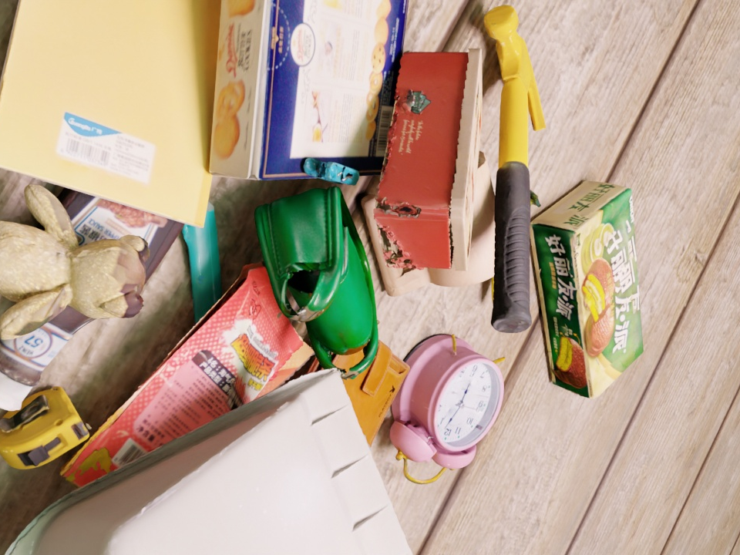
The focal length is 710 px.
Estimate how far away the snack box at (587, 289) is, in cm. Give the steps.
Edges: (577, 185), (596, 396)
Real span across the line of sight ≈ 25.3 cm
Apparent span = √((596 − 577)² + (396 − 185)²) = 212 px
Distance = focal length × real span / apparent span = 710 × 25.3 / 212 = 84.7 cm
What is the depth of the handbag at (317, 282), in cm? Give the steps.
Edges: (295, 195), (352, 378)
Real span across the line of sight ≈ 14.7 cm
Apparent span = √((352 − 295)² + (378 − 195)²) = 192 px
Distance = focal length × real span / apparent span = 710 × 14.7 / 192 = 54.4 cm
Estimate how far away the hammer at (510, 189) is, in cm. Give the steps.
Edges: (512, 6), (520, 332)
Real span across the line of sight ≈ 29.0 cm
Apparent span = √((520 − 512)² + (332 − 6)²) = 326 px
Distance = focal length × real span / apparent span = 710 × 29.0 / 326 = 63.2 cm
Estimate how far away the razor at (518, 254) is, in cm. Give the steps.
Edges: (516, 176), (513, 316)
Real span across the line of sight ≈ 15.2 cm
Apparent span = √((516 − 513)² + (316 − 176)²) = 140 px
Distance = focal length × real span / apparent span = 710 × 15.2 / 140 = 77.1 cm
